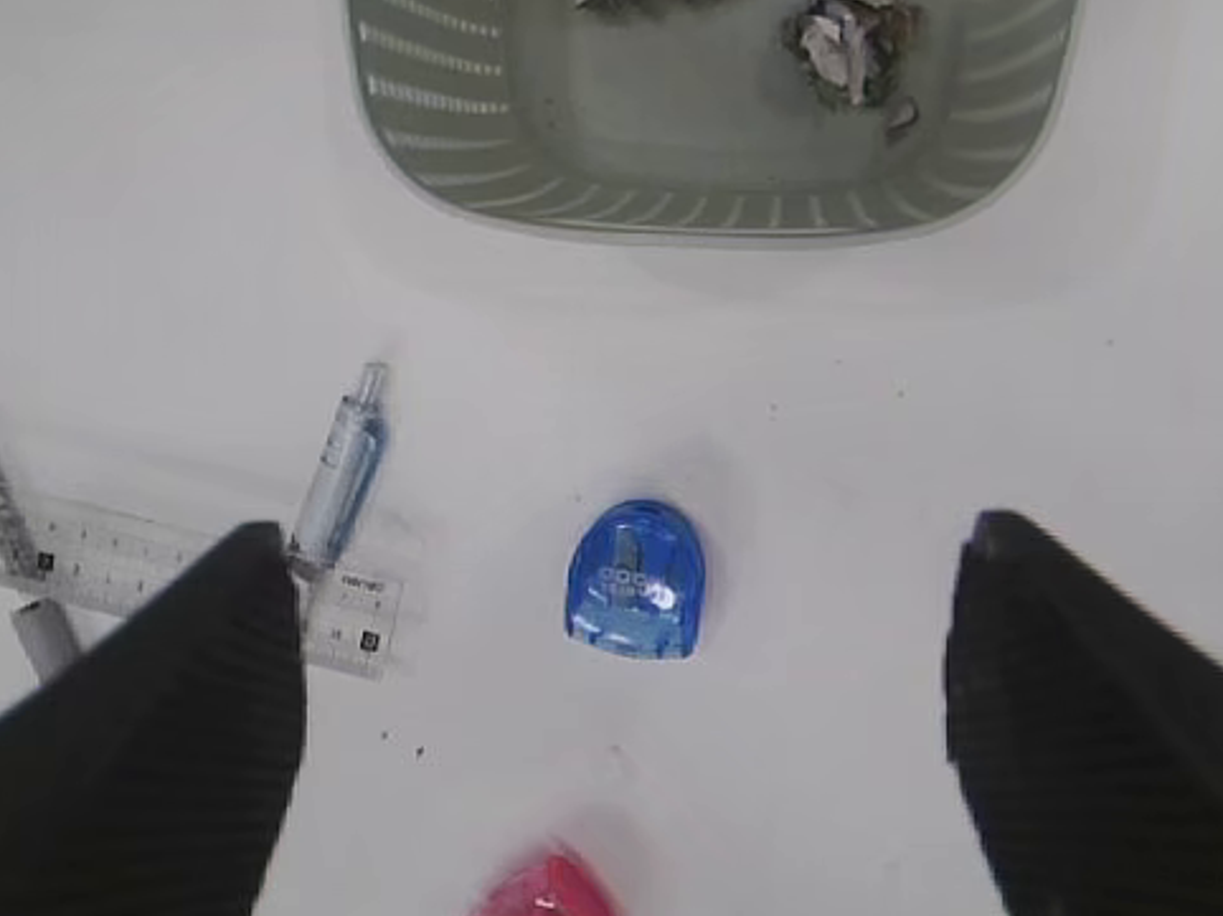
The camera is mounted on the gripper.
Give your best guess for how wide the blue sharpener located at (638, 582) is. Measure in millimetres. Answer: 36 mm
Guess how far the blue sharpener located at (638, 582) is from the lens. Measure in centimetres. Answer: 33.2 cm
